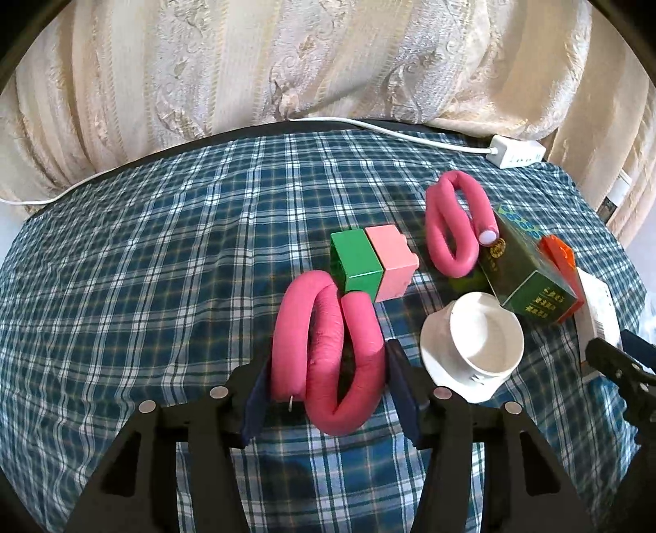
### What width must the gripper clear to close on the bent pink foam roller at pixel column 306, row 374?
Around 4.8 cm

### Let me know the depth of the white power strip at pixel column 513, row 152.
Around 26.4 cm

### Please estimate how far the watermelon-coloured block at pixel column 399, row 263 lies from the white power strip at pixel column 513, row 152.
Around 32.4 cm

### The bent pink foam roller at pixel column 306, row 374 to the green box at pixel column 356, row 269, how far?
Around 5.6 cm

